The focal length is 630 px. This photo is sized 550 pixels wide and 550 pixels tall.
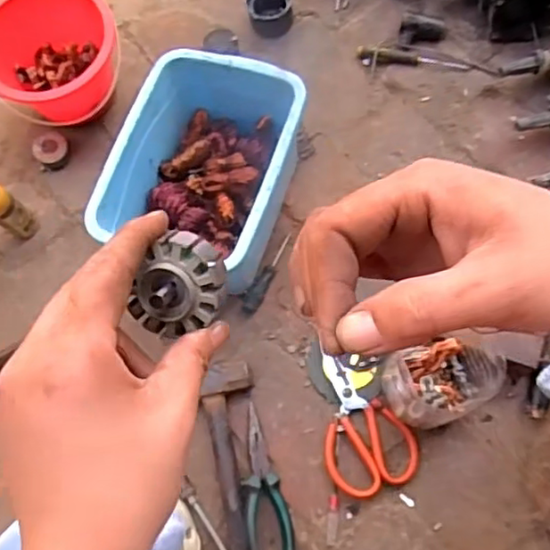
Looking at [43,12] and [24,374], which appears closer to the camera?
[24,374]

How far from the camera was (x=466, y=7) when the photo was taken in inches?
34.68

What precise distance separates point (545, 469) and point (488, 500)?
0.246 feet

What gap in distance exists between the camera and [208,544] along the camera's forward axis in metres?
0.736

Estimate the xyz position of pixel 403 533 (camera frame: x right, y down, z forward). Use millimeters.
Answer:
(147, 295, 719)

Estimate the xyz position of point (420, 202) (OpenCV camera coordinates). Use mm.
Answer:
(52, -26, 226)

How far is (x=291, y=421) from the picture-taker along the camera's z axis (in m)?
0.768

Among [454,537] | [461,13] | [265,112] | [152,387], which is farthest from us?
[461,13]

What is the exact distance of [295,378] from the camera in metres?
0.783

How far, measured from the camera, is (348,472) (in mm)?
741

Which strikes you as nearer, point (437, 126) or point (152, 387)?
point (152, 387)

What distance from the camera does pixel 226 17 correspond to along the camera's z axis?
0.923 metres

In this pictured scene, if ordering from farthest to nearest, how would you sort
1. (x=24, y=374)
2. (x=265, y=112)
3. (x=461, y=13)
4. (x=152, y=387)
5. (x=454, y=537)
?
(x=461, y=13), (x=265, y=112), (x=454, y=537), (x=152, y=387), (x=24, y=374)

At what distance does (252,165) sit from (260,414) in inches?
12.06

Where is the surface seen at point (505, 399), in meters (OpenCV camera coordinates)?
(0.276, 0.149, 0.752)

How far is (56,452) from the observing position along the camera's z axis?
0.228 meters

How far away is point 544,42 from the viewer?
0.850 metres

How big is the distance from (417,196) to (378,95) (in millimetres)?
691

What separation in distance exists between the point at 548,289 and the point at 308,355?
0.588 m

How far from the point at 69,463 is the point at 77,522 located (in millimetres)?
22

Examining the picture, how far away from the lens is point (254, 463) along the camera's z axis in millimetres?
746

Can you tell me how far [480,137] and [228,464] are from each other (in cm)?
53.2
